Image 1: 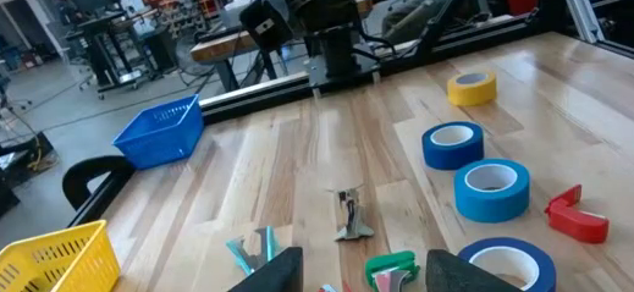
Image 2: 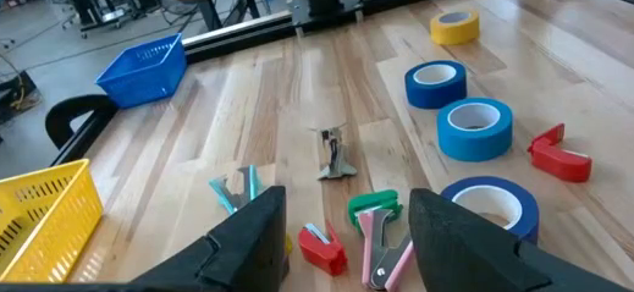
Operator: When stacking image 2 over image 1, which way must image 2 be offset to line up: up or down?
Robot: down
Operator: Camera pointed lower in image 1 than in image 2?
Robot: no
